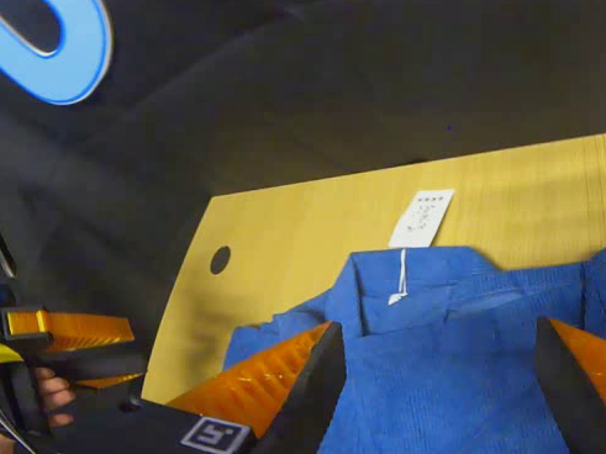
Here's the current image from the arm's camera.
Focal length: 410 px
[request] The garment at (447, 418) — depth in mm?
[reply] 267
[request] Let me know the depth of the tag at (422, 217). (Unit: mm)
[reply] 392
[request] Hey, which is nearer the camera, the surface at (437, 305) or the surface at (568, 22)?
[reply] surface at (568, 22)
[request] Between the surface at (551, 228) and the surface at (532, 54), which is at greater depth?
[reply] surface at (551, 228)
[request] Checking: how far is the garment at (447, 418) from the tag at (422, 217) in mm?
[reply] 227
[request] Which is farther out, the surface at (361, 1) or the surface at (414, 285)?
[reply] surface at (414, 285)
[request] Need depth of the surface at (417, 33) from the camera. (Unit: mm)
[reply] 267
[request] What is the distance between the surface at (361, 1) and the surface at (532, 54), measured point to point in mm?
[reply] 146
